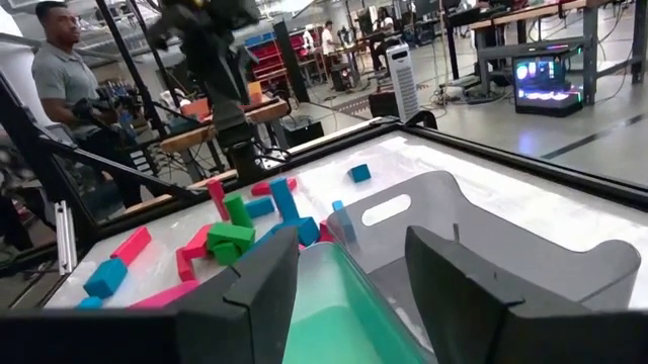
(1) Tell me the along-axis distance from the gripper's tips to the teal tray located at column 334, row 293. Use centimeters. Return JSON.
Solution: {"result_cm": 16.3}
